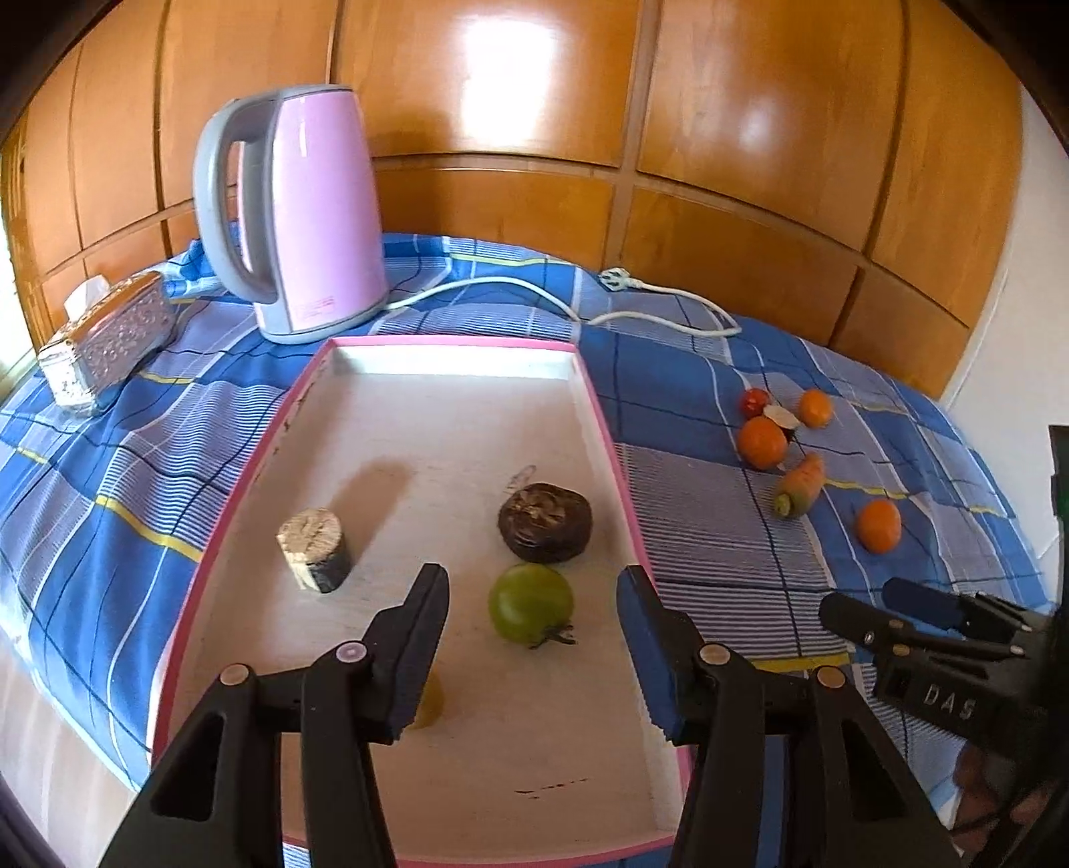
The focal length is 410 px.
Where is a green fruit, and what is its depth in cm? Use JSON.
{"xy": [532, 604], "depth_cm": 14.2}
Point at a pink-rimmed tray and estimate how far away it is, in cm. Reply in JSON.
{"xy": [543, 764], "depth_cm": 12.0}
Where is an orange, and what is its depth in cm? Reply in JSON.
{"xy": [762, 444], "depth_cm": 25.3}
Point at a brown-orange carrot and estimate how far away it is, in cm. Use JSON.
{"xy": [796, 493], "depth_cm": 21.6}
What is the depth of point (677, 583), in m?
0.189
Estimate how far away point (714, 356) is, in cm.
38.5
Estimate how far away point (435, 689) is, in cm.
12.6
